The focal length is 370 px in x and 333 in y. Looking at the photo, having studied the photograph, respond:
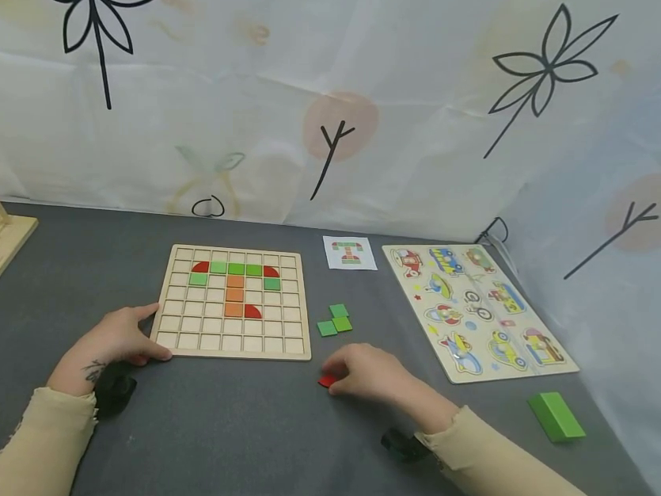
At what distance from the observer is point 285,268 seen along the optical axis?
63.1 cm

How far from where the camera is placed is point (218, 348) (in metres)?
0.491

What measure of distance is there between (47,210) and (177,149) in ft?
0.941

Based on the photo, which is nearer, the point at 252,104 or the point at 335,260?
the point at 252,104

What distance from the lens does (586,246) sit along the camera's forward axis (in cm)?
64.7

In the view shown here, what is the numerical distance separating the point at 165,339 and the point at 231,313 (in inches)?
4.03

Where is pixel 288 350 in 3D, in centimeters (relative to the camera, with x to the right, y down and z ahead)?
(-5.9, 16.1, 51.8)

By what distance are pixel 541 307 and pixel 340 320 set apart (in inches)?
14.88

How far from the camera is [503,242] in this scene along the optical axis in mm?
828

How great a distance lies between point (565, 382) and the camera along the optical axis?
61.5 centimetres

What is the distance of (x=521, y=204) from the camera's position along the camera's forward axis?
2.542 feet

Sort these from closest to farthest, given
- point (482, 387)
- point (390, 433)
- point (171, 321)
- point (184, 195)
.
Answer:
point (390, 433) → point (171, 321) → point (482, 387) → point (184, 195)

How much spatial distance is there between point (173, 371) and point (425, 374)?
0.347 metres

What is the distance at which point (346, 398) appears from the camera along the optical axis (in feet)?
1.561

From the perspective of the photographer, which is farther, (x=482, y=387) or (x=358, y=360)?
(x=482, y=387)

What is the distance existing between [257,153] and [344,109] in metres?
0.159

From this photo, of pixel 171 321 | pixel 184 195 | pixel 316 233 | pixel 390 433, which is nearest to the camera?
pixel 390 433

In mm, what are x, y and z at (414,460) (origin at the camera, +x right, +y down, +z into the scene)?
(88, 252, 410)

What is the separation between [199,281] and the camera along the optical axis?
565 millimetres

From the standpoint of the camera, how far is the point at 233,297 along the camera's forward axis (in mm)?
559

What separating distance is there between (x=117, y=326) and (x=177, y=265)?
0.619 feet

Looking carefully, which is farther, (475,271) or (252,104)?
(475,271)

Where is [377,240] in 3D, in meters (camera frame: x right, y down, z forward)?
(0.089, -0.016, 0.748)
